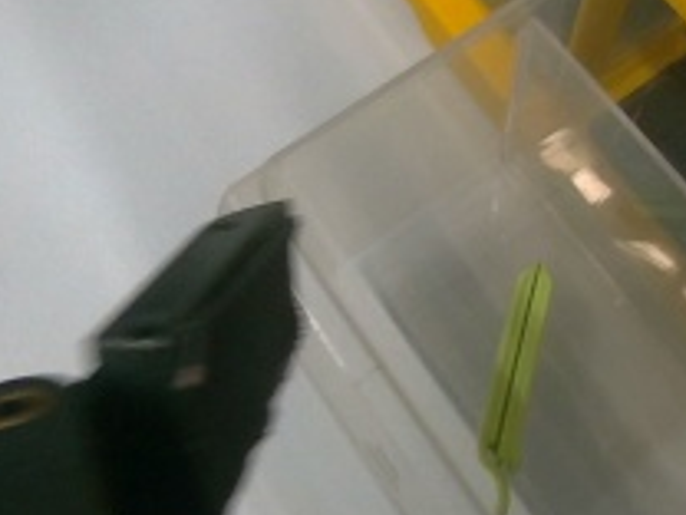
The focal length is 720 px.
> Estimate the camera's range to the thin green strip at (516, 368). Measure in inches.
Measured from the camera, the thin green strip at (516, 368) is 7.8 inches away.
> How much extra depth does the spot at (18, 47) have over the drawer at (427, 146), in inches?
Relative to the camera, the spot at (18, 47) is deeper than the drawer at (427, 146) by 3.9 inches.
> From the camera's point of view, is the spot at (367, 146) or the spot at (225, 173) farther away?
Comparing the spot at (225, 173) with the spot at (367, 146), the object at greater depth is the spot at (225, 173).
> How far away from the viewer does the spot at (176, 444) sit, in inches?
The distance from the camera to the spot at (176, 444) is 2.7 inches.
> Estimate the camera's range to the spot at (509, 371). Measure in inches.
The depth of the spot at (509, 371) is 7.8 inches.
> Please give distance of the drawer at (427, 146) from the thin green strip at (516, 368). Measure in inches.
The Euclidean distance from the drawer at (427, 146) to the thin green strip at (516, 368) measures 2.6 inches.
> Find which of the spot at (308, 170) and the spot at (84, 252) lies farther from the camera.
Between the spot at (84, 252) and the spot at (308, 170), the one that lies farther from the camera is the spot at (84, 252).
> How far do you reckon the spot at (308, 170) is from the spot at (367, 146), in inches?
The real-world distance between the spot at (308, 170) and the spot at (367, 146) is approximately 0.7 inches.
